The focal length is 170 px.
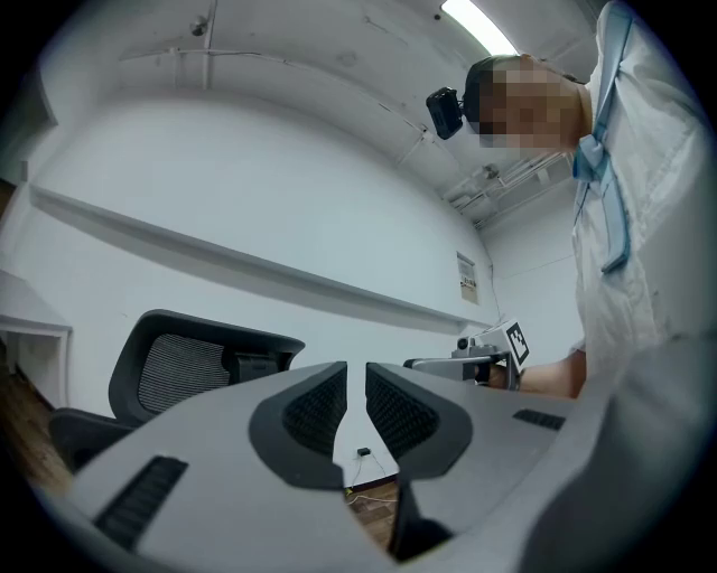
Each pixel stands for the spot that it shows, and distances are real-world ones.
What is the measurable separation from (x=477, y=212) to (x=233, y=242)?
8.803 ft

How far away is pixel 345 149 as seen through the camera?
1287mm

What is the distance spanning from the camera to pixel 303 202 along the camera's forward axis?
3.165 feet

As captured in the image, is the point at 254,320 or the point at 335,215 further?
the point at 335,215

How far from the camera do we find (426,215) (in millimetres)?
1529

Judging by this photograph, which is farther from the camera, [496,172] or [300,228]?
[496,172]

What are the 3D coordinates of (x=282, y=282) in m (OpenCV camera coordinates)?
(-0.440, -0.001, 0.953)

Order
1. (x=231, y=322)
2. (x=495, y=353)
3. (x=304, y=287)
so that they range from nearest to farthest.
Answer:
1. (x=495, y=353)
2. (x=231, y=322)
3. (x=304, y=287)

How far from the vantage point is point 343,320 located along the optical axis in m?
1.05

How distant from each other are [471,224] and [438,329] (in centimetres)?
164.7

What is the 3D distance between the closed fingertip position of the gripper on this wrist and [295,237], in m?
0.90

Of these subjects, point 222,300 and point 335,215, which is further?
point 335,215

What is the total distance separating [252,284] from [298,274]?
27.2cm

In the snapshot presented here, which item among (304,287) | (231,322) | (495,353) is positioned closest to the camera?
(495,353)

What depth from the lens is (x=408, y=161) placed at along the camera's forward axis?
1.56 metres

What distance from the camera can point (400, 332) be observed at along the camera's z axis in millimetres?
1216

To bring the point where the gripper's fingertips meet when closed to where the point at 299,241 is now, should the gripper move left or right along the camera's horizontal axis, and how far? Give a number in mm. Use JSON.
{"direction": "left", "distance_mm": 326}

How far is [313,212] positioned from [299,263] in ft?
1.16

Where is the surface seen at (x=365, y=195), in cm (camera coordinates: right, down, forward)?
(6.5, -67.9, 122.3)

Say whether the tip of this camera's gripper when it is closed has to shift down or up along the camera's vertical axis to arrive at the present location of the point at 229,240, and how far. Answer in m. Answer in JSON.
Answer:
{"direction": "up", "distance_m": 0.267}

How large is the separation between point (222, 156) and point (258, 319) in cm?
108.3

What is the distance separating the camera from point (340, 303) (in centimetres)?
107.3

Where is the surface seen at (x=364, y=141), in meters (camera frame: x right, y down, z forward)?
(0.076, -1.466, 1.452)

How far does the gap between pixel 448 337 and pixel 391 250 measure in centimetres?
100.9

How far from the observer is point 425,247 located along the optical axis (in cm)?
137.4

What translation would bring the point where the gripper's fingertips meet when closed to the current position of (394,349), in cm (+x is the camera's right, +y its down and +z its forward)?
(26.2, 43.0, 104.5)

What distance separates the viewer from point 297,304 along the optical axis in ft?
3.14
